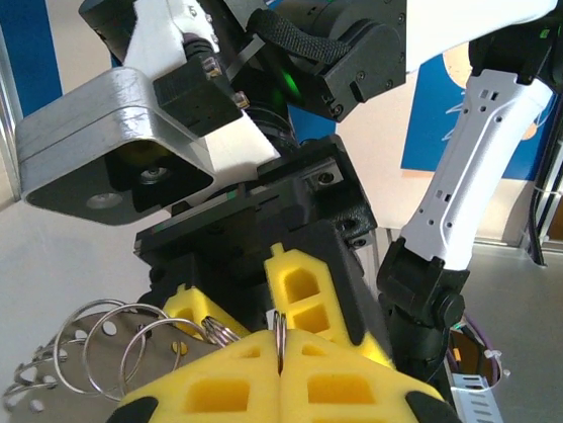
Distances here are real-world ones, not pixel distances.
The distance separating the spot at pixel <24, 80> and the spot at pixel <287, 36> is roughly 781 mm.
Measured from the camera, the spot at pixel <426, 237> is 405 mm away.
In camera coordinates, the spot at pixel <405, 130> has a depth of 685 mm.
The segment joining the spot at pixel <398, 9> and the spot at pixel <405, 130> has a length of 493 mm.
